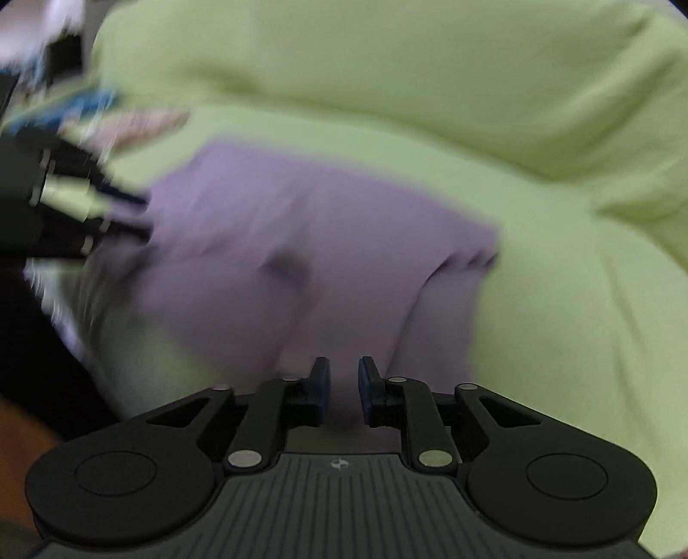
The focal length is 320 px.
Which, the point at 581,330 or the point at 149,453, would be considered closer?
the point at 149,453

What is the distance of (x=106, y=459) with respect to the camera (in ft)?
0.15

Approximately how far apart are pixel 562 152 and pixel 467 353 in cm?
48.9

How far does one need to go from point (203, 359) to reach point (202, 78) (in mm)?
849

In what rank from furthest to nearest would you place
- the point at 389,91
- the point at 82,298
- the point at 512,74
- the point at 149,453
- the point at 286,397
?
the point at 389,91, the point at 512,74, the point at 82,298, the point at 286,397, the point at 149,453

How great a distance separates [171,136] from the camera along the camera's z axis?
1.699 ft

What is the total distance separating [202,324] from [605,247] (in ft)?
1.90

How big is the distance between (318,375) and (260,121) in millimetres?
646

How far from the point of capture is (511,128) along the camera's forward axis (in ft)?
1.51

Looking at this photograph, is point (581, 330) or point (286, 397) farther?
point (581, 330)

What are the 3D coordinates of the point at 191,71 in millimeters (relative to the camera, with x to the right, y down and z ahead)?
(-421, -627, 677)

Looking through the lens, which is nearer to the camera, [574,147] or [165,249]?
[165,249]

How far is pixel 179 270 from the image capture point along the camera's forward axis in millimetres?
251

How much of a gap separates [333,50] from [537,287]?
1.886 feet

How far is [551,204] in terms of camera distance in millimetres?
472

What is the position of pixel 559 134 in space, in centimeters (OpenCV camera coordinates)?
(39.1, -28.0, 42.0)

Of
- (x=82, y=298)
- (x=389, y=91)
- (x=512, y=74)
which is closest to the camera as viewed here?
(x=82, y=298)

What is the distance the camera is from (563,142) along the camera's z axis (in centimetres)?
42.6

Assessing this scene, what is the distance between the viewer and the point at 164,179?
372 millimetres

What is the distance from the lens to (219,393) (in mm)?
86

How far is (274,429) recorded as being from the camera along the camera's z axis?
0.221 ft

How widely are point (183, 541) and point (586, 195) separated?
69.8 cm

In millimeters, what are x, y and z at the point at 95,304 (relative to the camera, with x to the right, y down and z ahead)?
(-208, 11, 215)
